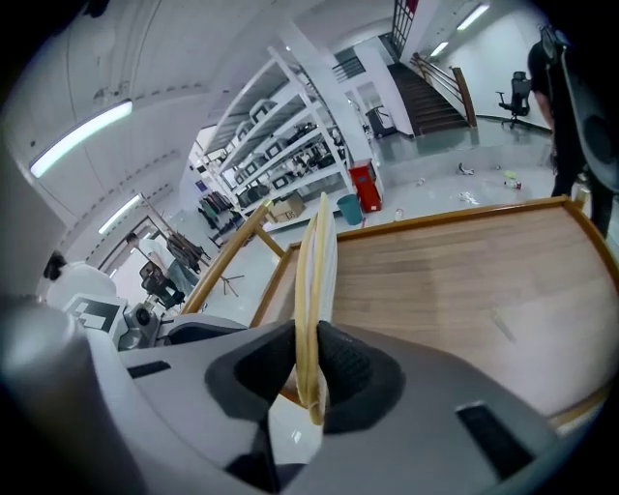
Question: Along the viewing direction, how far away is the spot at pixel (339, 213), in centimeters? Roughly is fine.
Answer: 192 centimeters

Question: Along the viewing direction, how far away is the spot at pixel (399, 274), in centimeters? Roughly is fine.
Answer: 19 centimeters

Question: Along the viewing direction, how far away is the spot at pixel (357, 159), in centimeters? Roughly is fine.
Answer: 156 centimeters

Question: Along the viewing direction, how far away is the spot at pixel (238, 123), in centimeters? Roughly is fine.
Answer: 158 centimeters

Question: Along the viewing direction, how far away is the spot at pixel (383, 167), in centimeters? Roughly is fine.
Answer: 162 centimeters

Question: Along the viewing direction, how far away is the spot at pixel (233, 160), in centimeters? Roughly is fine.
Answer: 179 centimeters

